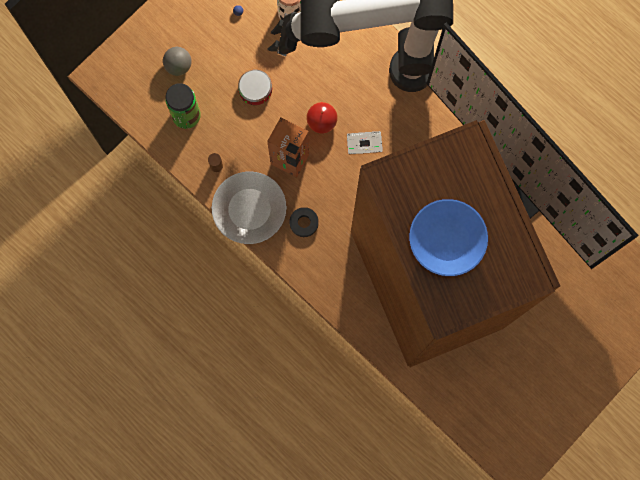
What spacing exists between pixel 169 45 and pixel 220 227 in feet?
1.64

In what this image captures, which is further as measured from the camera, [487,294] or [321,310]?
[321,310]

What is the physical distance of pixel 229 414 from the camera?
11.467 ft

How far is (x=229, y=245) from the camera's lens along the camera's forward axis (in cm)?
360.5

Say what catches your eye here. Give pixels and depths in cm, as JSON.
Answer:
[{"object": "card", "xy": [364, 142], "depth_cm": 275.3}, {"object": "can", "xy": [255, 87], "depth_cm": 274.5}]

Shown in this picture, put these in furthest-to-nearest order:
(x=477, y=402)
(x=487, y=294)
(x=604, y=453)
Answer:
(x=604, y=453), (x=477, y=402), (x=487, y=294)

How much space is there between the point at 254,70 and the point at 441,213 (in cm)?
84.9

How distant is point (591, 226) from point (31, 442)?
77.47 inches

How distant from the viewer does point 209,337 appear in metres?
3.54

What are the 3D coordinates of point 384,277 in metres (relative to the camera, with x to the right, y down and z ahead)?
(0.142, 0.082, 2.415)

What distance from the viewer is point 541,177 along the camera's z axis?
244.7 cm

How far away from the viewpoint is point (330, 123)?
2.70 metres

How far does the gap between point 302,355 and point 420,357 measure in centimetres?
116.6

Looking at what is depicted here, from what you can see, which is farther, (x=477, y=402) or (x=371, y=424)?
(x=371, y=424)

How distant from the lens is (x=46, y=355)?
3.53 m

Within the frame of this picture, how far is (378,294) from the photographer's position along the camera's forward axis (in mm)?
2650

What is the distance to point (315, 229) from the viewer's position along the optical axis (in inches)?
105.86

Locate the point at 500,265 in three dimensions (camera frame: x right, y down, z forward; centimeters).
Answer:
(34.3, 4.8, 209.2)
